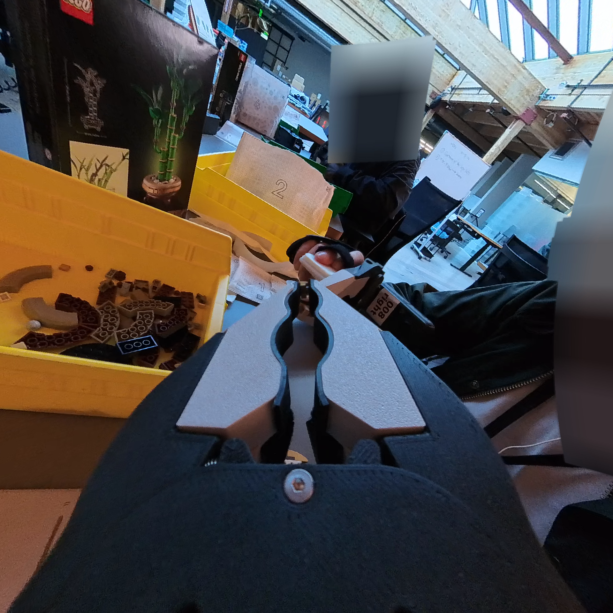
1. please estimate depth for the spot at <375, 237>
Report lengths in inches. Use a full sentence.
The spot at <375, 237> has a depth from the camera of 50.5 inches.
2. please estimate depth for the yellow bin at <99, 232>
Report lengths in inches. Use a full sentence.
The yellow bin at <99, 232> has a depth from the camera of 11.9 inches.
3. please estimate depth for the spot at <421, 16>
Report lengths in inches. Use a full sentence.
The spot at <421, 16> has a depth from the camera of 166.9 inches.
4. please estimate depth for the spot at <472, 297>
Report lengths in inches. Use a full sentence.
The spot at <472, 297> has a depth from the camera of 16.9 inches.
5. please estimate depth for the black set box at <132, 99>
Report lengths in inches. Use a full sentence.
The black set box at <132, 99> has a depth from the camera of 12.0 inches.
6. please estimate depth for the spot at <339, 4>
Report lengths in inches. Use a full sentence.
The spot at <339, 4> has a depth from the camera of 191.1 inches.
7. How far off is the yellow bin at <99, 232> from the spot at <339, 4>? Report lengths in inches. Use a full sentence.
Taking depth into account, the spot at <339, 4> and the yellow bin at <99, 232> are 286.3 inches apart.
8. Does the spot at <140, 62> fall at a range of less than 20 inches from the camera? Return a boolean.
True
